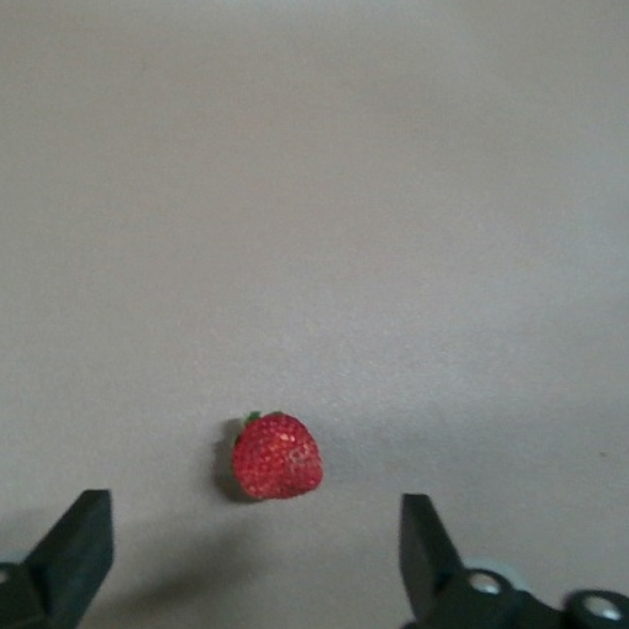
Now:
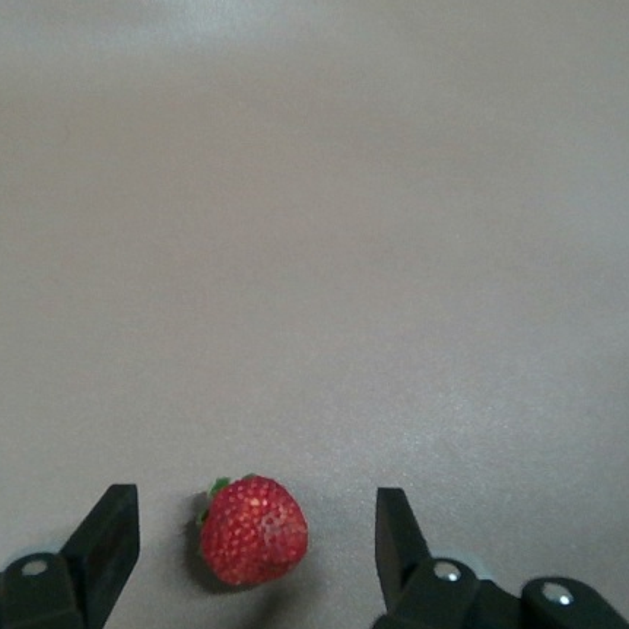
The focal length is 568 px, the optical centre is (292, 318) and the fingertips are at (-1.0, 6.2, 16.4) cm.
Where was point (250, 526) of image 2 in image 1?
[279, 456]
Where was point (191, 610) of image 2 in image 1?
[221, 515]
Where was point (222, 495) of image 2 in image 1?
[256, 427]
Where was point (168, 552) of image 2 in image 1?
[200, 463]
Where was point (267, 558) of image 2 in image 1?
[290, 483]
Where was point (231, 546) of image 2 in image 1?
[260, 469]
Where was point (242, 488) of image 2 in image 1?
[274, 423]
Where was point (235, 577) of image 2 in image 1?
[261, 493]
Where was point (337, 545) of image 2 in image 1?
[339, 477]
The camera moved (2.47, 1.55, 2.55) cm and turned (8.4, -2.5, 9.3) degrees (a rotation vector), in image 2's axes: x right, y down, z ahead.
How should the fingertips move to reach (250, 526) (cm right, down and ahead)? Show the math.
In image 1: (279, 456)
Lens distortion: small
Without the rotation = (279, 456) rotated by (-8.4, 2.5, -9.3) degrees = (334, 546)
Shift in x = 334 − 250 = 84 px
Pixels from centre = 334 − 292 = 42 px
Depth = (focal length × move right − pixels from centre × move ahead) / shift = (568 × 2.47 − 42 × 2.55) / 84 = (1402.96 − 107.1) / 84 = 1295.86 / 84 = 15.4 cm
Right of the camera = (x − centre x) × depth / focal length = (250 − 292) × 15.4 / 568 = -1.1 cm
Down from the camera = (y − centre y) × depth / focal length = (526 − 318) × 15.4 / 568 = 5.6 cm
From the fingertips = (right, down, depth) − fingertips = (-1.1, 5.6, 15.4) − (-1.0, 6.2, 16.4) = (-0.1, -0.6, -1.0) cm
Would closing now pinch that exact spot? yes
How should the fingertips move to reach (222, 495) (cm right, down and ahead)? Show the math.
In image 1: (256, 427)
Lens distortion: small
Without the rotation = (256, 427) rotated by (-8.4, 2.5, -9.3) degrees = (306, 519)
Shift in x = 306 − 222 = 84 px
Pixels from centre = 306 − 292 = 14 px
Depth = (focal length × move right − pixels from centre × move ahead) / shift = (568 × 2.47 − 14 × 2.55) / 84 = (1402.96 − 35.7) / 84 = 1367.26 / 84 = 16.3 cm
Right of the camera = (x − centre x) × depth / focal length = (222 − 292) × 16.3 / 568 = -2.0 cm
Down from the camera = (y − centre y) × depth / focal length = (495 − 318) × 16.3 / 568 = 5.1 cm
From the fingertips = (right, down, depth) − fingertips = (-2.0, 5.1, 16.3) − (-1.0, 6.2, 16.4) = (-1.0, -1.1, -0.1) cm
Would closing now pinch that exact spot? maybe
